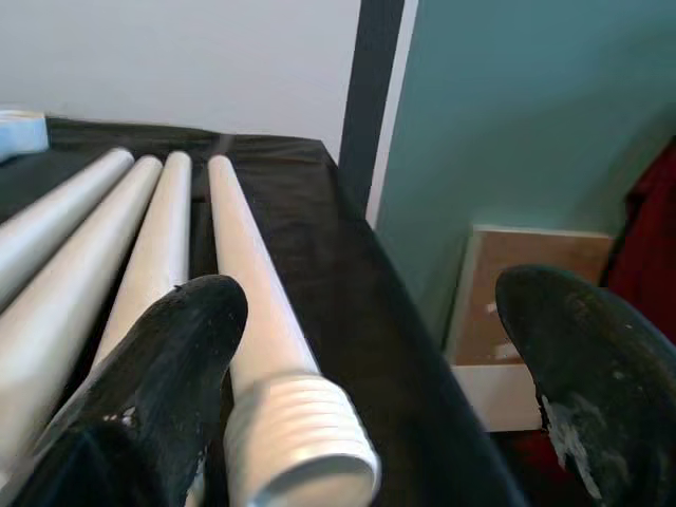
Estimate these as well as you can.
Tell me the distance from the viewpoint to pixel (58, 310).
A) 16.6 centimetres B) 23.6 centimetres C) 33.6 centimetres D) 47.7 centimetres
A

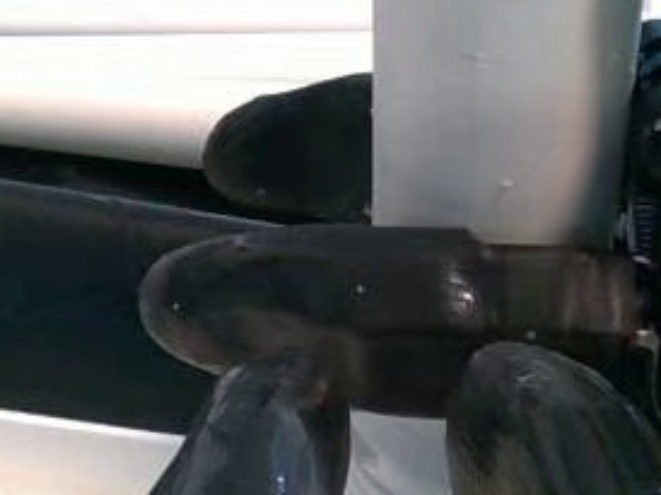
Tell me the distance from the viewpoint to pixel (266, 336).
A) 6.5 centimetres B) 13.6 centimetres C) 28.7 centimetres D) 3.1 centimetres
B

